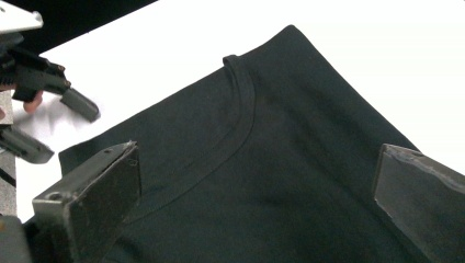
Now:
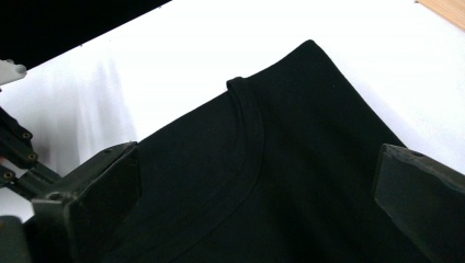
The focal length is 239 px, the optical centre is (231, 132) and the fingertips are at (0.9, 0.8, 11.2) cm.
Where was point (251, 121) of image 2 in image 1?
[245, 88]
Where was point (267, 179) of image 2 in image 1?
[258, 132]
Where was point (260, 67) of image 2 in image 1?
[250, 47]
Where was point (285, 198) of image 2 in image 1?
[274, 145]
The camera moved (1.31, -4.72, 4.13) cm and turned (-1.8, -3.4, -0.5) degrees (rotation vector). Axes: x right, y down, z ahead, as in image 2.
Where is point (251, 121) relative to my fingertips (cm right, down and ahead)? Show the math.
Same point in image 1: (245, 88)
Lens distortion: small
With the camera's turn undone = (245, 88) rotated by (1.8, 3.4, 0.5) degrees = (260, 80)
Shift in y = 80 - 121 = -41 px
Pixels from centre = 80 - 132 = -52 px
Depth = (focal length * move down - pixels from centre * move ahead) / shift = (239 * (-4.72) - (-52) * 4.13) / (-41) = (-1128.08 - (-214.76)) / (-41) = -913.32 / (-41) = 22.3 cm
Right of the camera = (x - centre x) * depth / focal length = (251 - 231) * 22.3 / 239 = 1.9 cm
Down from the camera = (y - centre y) * depth / focal length = (121 - 132) * 22.3 / 239 = -1.0 cm
From the fingertips = (right, down, depth) - fingertips = (1.9, -1.0, 22.3) - (0.9, 0.8, 11.2) = (1.0, -1.8, 11.1) cm
Is that point where the fingertips would close? no
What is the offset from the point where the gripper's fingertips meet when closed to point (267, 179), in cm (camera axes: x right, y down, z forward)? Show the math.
Same point in image 1: (258, 132)
Lens distortion: small
With the camera's turn undone = (258, 132) rotated by (1.8, 3.4, 0.5) degrees = (273, 125)
Shift in y = 125 - 179 = -54 px
Pixels from centre = 125 - 132 = -7 px
Depth = (focal length * move down - pixels from centre * move ahead) / shift = (239 * (-4.72) - (-7) * 4.13) / (-54) = (-1128.08 - (-28.91)) / (-54) = -1099.17 / (-54) = 20.4 cm
Right of the camera = (x - centre x) * depth / focal length = (267 - 231) * 20.4 / 239 = 3.1 cm
Down from the camera = (y - centre y) * depth / focal length = (179 - 132) * 20.4 / 239 = 4.0 cm
From the fingertips = (right, down, depth) - fingertips = (3.1, 4.0, 20.4) - (0.9, 0.8, 11.2) = (2.2, 3.2, 9.2) cm
Is that point where the fingertips would close? no
